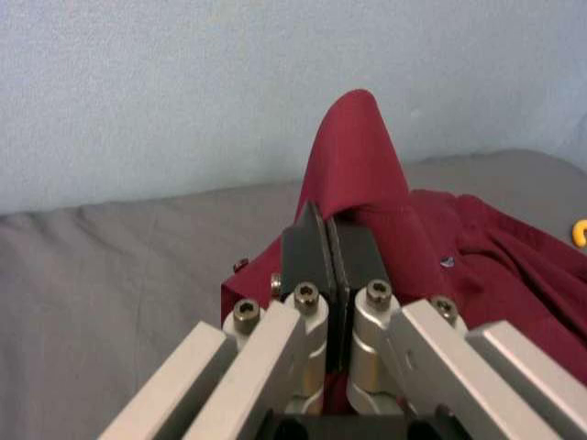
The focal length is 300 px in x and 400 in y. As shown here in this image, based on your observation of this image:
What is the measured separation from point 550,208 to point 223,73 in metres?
0.506

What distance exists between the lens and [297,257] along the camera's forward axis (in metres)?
0.111

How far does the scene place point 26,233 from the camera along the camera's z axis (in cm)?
38.0

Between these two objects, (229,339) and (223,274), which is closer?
(229,339)

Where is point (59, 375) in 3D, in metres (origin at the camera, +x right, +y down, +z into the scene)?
(-0.212, 0.106, 0.269)

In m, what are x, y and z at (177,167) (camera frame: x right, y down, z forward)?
(-0.163, -0.058, 0.427)

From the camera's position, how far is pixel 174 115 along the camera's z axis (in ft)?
1.256

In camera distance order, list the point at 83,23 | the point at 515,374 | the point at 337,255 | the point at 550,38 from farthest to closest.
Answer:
the point at 550,38 → the point at 83,23 → the point at 337,255 → the point at 515,374

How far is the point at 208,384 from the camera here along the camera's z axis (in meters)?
0.071

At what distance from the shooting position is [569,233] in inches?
16.73

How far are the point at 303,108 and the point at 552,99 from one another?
1.450 ft

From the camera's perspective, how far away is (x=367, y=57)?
392 millimetres

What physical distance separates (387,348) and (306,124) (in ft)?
1.209

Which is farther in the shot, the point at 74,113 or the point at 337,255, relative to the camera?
the point at 74,113

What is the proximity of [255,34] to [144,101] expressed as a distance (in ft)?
0.492

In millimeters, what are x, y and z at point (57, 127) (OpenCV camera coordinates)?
(-285, -85, 360)

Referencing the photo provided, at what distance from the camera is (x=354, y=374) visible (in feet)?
0.326

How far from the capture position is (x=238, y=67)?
14.38 inches

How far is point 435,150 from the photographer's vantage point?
51.4 centimetres

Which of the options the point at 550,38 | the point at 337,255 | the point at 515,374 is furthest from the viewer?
the point at 550,38

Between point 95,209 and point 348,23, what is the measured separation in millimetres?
391

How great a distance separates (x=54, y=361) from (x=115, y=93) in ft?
0.742

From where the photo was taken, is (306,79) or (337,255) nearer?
(337,255)
